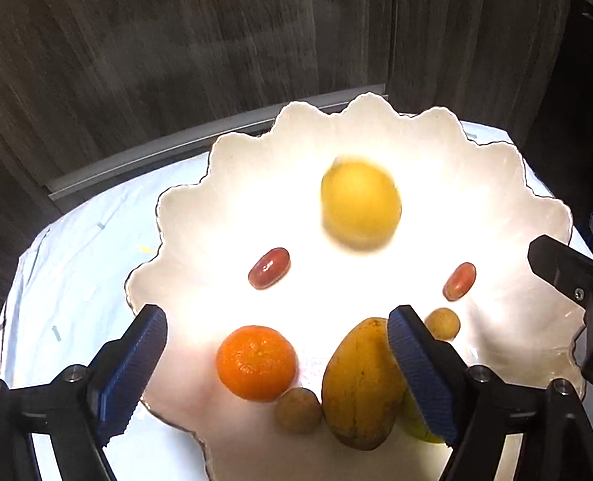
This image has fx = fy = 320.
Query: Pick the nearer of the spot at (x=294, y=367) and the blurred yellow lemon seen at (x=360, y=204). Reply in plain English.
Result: The spot at (x=294, y=367) is closer.
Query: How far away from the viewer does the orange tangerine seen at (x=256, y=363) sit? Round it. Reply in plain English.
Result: It's 6 inches away.
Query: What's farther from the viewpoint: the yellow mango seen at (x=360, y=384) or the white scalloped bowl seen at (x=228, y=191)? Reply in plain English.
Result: The farther one is the white scalloped bowl.
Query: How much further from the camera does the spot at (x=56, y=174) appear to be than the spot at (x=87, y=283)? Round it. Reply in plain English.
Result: The spot at (x=56, y=174) is farther by 6 inches.
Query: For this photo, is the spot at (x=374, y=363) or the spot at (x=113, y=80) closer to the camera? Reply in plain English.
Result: The spot at (x=374, y=363) is closest.
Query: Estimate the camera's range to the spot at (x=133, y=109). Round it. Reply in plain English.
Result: 14 inches or so.
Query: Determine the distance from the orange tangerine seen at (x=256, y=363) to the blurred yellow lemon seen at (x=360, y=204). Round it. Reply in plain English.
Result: About 4 inches.
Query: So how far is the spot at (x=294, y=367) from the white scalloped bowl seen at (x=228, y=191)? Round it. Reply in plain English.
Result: Somewhere around 5 inches.
